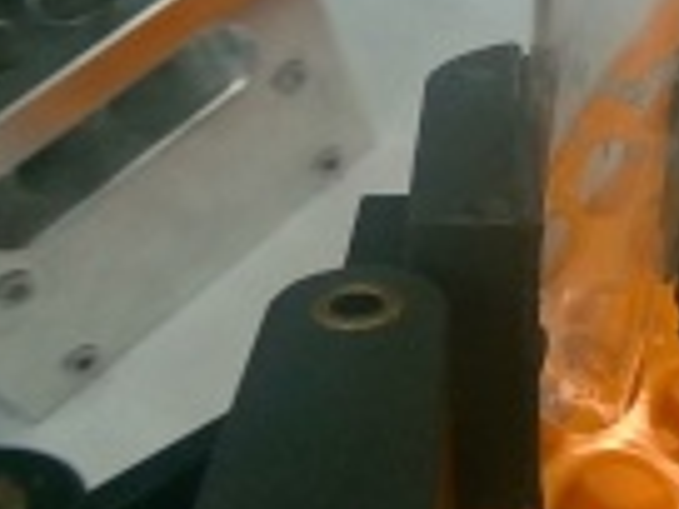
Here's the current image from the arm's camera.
The distance between the lens and pixel <302, 147> is 0.255 metres.
distance from pixel <641, 227> to pixel <182, 247> is roughly 0.172 metres
Measured in 3D, the distance from pixel <586, 57> to pixel <596, 276> is 0.023 metres.
From where the picture was taken, pixel <641, 227> is about 0.089 metres away.
In camera coordinates, pixel <182, 247> has a depth of 0.251 metres.
From the viewpoint of this photo, pixel <586, 57> is 0.077 metres away.
Looking through the camera, pixel <596, 276> is about 0.093 metres away.
The picture puts pixel <187, 286> at a depth of 0.259 metres.
